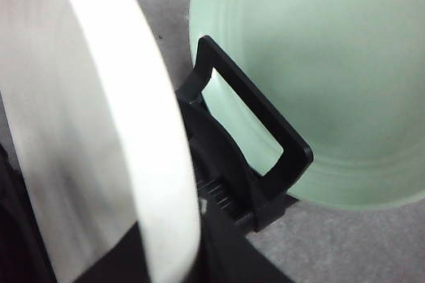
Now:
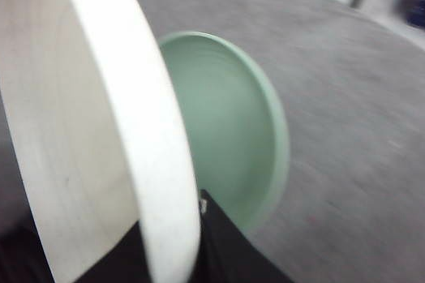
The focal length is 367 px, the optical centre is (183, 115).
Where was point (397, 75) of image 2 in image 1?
out of view
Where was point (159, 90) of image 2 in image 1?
moved
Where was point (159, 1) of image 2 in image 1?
out of view
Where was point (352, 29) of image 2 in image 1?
out of view
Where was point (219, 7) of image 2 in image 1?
out of view
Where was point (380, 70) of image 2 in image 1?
out of view
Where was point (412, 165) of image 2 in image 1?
out of view
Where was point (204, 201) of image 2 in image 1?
on the gripper
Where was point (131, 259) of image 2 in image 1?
on the gripper
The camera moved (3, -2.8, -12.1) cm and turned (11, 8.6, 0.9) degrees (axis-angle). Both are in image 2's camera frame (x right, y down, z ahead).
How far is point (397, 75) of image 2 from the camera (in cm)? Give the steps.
In image 1: out of view, so can't triangulate
Depth ≈ 63.8 cm
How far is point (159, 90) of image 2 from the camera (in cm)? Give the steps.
In image 1: it moved, so can't triangulate
Depth ≈ 7.5 cm
